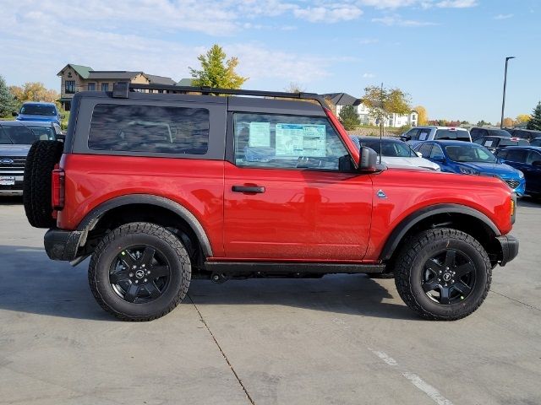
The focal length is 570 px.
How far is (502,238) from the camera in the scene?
208 inches

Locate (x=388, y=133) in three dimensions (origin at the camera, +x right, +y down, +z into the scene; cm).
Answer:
(1058, -618, 5147)

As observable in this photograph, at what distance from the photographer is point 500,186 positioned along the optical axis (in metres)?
5.34

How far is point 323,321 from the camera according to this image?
5141 mm

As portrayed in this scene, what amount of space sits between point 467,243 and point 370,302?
1199 mm

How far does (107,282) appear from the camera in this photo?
4836 millimetres

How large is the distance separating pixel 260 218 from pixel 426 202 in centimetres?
149

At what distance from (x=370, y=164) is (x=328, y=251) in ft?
2.77

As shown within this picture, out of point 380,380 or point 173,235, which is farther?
point 173,235

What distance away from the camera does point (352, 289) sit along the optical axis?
6273mm

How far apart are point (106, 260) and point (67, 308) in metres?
0.82

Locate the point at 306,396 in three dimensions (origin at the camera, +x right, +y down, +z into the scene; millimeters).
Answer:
(227, 1224, 3621)

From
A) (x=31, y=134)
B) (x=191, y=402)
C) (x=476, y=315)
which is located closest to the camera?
(x=191, y=402)

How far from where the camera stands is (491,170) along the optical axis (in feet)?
46.2

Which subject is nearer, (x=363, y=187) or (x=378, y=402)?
(x=378, y=402)

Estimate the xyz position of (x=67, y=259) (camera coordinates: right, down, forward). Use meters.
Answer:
(-1.71, 0.48, 4.83)

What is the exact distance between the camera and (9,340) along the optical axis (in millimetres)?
4406

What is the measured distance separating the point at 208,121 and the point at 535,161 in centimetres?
1310

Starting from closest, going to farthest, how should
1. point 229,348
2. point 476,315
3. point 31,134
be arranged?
1. point 229,348
2. point 476,315
3. point 31,134

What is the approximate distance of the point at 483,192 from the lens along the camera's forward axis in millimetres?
5234

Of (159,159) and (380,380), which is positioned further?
(159,159)

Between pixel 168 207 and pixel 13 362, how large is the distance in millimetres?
1632

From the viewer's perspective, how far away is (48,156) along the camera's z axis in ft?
16.9
